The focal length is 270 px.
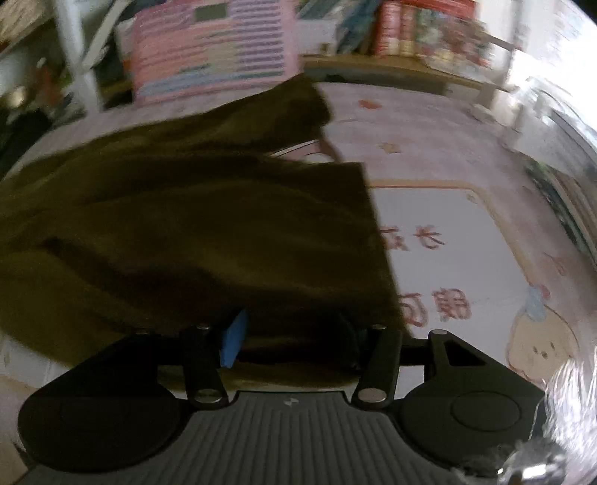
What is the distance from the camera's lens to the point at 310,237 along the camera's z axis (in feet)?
0.568

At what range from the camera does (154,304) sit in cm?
14.5

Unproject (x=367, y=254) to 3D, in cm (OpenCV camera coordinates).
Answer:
(4.8, 0.4, 16.4)

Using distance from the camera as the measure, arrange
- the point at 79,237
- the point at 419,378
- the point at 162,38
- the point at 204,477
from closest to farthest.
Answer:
the point at 204,477
the point at 419,378
the point at 79,237
the point at 162,38

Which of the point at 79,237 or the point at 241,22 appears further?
the point at 241,22

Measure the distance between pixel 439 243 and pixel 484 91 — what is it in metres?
0.407

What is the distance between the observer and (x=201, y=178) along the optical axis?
23.2cm

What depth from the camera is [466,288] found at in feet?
0.581

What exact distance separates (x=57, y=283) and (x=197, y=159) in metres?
0.158

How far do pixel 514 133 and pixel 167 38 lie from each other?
615 mm

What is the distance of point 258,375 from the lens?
0.127 metres

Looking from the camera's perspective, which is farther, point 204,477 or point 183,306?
point 183,306

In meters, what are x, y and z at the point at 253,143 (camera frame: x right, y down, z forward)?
(-0.035, -0.104, 0.263)

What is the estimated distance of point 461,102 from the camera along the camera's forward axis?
43.0cm

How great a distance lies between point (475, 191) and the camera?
249mm

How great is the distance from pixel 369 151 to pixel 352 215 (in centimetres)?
14.3

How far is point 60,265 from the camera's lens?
0.156 metres

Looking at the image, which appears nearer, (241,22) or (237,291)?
(237,291)

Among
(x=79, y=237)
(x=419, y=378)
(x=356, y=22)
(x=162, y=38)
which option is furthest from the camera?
(x=356, y=22)

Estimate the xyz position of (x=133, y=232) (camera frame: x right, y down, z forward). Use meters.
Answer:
(-0.111, -0.011, 0.177)

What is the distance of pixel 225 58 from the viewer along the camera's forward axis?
401 millimetres

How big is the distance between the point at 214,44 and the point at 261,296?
1.549 ft

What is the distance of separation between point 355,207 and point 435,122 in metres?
0.285
